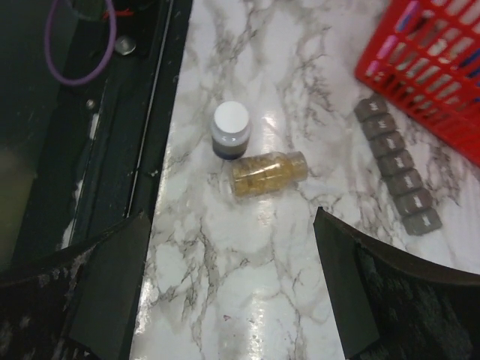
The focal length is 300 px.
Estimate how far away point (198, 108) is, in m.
0.419
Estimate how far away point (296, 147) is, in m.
0.416
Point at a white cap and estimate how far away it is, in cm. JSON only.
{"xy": [230, 116], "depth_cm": 32.5}
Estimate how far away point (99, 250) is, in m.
0.100
